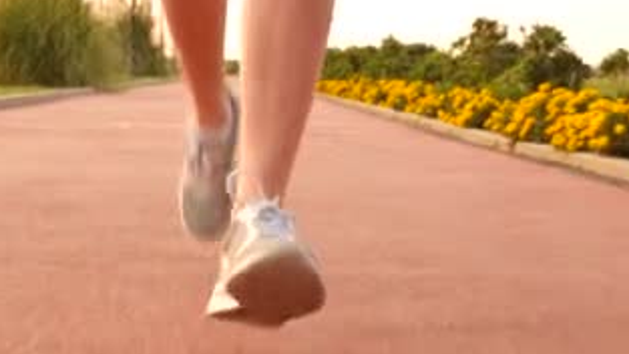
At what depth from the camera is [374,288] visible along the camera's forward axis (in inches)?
164

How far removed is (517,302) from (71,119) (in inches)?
483

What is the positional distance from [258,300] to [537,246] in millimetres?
2733

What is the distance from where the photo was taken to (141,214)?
6.13 m

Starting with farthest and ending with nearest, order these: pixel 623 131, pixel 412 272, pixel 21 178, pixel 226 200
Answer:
pixel 623 131, pixel 21 178, pixel 412 272, pixel 226 200

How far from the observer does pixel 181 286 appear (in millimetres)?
4152

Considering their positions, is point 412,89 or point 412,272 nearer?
point 412,272

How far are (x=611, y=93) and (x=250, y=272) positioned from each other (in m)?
11.0

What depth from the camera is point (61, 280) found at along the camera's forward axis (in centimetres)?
423

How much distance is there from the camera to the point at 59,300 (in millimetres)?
3876

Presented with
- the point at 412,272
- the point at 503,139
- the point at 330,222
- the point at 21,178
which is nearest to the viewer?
the point at 412,272

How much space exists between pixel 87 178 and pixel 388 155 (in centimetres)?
339

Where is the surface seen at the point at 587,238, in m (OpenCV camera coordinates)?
(0.97, 0.22, 5.69)

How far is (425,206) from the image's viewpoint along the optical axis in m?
6.84

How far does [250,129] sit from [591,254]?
2.40m

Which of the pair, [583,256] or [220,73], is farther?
[583,256]

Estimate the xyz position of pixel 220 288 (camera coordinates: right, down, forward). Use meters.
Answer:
(-0.17, 0.20, 2.85)

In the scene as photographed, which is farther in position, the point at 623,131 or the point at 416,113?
the point at 416,113

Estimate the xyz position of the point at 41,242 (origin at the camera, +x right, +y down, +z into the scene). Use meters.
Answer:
(-0.89, 0.21, 5.11)

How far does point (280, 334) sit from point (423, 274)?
1212mm

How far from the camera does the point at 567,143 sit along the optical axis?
1028cm

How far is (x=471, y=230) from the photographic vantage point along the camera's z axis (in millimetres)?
5844

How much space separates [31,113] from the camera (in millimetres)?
17339
